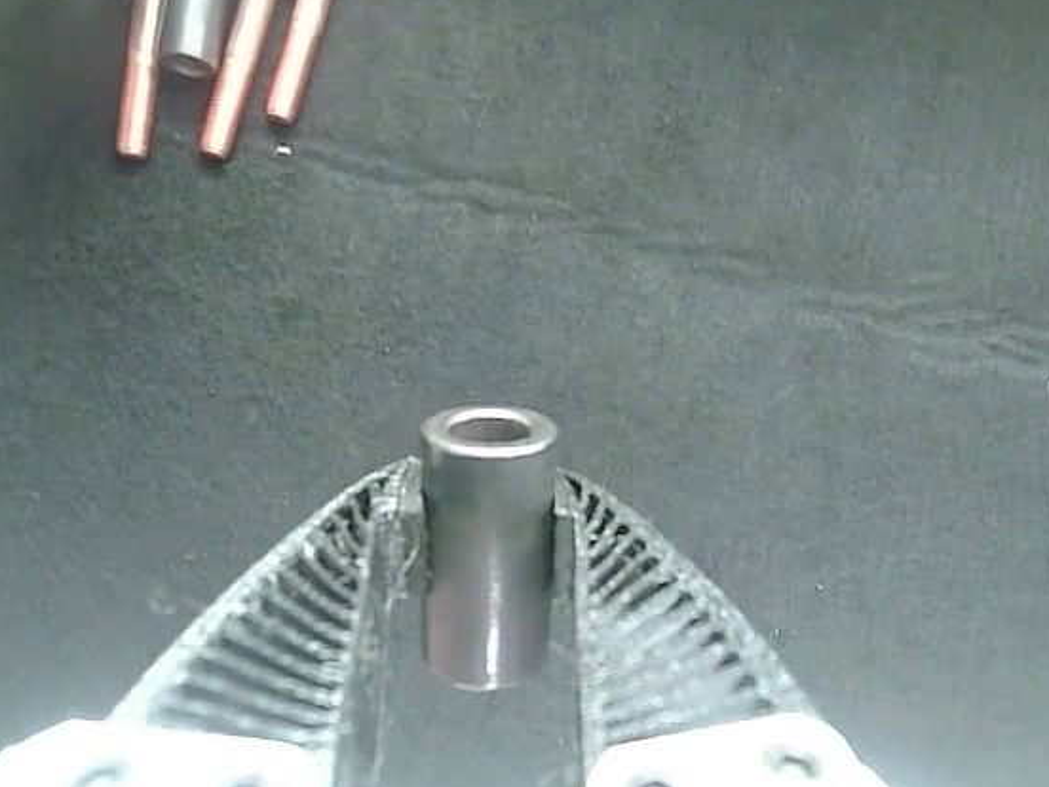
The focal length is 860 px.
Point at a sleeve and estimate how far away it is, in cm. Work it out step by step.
Location: (489, 510)
Opposite edges: (489, 407), (489, 689)
Apparent span = 689 - 407 = 282 px
Physical span ~ 4.1 cm
Distance from the camera = focal length * physical span / apparent span = 860 * 4.1 / 282 = 12.5 cm
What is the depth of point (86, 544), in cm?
25.5
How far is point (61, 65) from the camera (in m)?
0.28
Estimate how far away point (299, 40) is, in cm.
27.5
